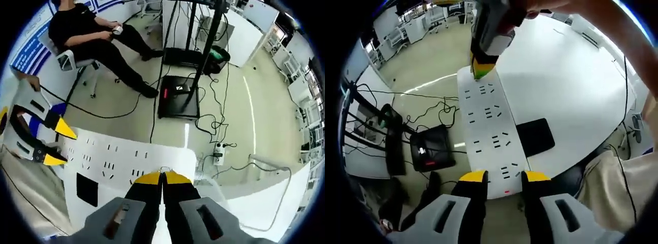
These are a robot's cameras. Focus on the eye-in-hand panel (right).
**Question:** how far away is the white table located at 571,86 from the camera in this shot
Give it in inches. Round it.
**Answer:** Approx. 8 in.

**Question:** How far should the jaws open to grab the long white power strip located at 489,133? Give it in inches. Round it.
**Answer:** Approx. 3 in.

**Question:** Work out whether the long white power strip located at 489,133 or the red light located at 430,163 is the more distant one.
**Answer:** The red light.

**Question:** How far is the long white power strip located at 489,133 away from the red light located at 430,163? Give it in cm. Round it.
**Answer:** Approx. 90 cm.

